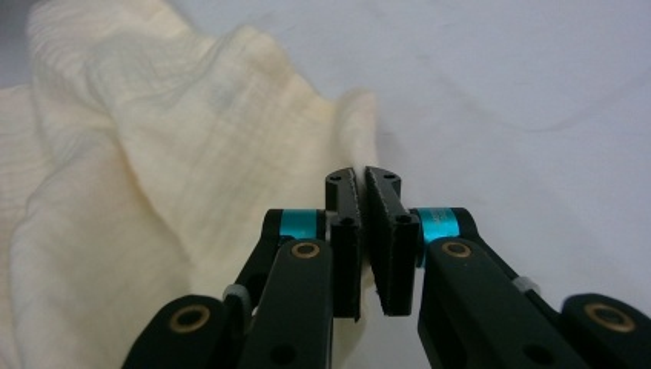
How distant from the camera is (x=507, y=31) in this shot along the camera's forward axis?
0.166 m

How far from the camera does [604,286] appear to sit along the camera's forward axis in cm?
11.5

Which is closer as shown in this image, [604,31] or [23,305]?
[23,305]

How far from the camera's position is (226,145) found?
0.499 feet

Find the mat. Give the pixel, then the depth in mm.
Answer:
(522, 93), 150 mm

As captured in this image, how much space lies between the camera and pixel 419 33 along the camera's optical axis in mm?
173

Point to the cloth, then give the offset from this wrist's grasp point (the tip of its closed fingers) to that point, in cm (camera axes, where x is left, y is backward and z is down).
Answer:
(152,177), offset (8.7, -3.8, -1.2)

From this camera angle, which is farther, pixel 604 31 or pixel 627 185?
pixel 604 31

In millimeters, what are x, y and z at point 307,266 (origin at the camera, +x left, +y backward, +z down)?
(3, -66, 16)

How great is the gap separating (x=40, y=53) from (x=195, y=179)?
0.462 feet

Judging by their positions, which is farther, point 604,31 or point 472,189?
point 604,31

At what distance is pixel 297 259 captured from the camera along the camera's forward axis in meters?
0.069

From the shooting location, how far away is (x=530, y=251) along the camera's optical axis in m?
0.122

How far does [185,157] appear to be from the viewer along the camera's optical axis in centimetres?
15.4

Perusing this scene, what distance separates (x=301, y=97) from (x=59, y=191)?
0.398 feet

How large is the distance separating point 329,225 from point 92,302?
4.11 inches

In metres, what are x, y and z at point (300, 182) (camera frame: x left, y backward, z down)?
(0.010, -0.143, -0.001)

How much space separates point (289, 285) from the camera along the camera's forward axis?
0.061 m

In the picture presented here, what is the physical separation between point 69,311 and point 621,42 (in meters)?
0.260
